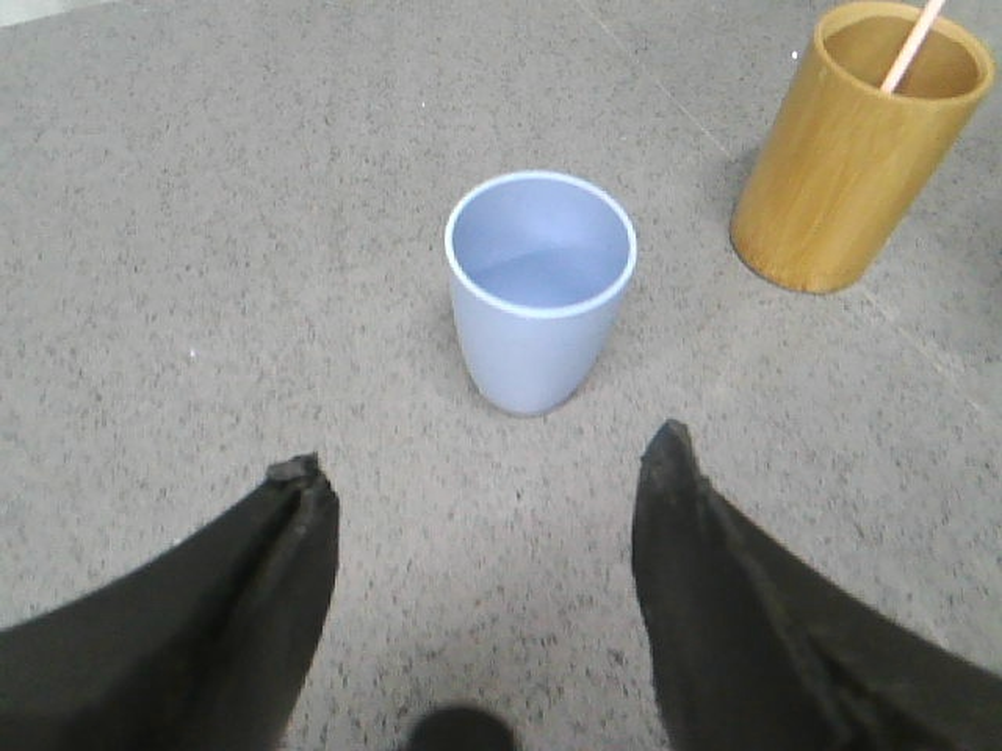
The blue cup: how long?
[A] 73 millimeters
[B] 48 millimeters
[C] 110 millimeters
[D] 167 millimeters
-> [C]
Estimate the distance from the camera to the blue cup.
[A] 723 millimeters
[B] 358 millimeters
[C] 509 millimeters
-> [B]
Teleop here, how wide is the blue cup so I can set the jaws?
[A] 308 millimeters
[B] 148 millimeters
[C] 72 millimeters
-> [C]
